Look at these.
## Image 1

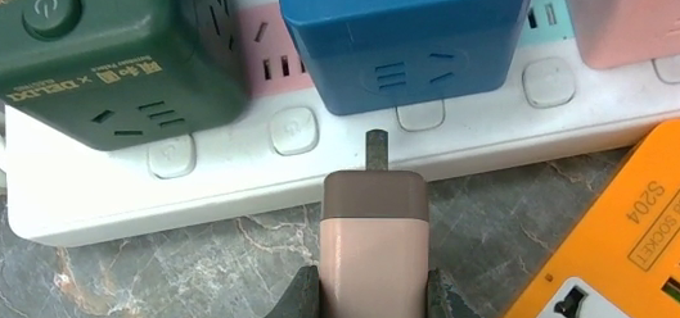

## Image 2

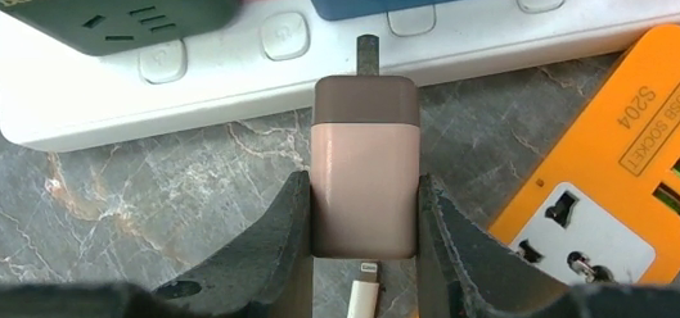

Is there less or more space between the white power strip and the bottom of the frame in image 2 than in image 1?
more
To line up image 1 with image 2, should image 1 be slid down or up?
up
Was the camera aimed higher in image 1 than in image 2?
yes
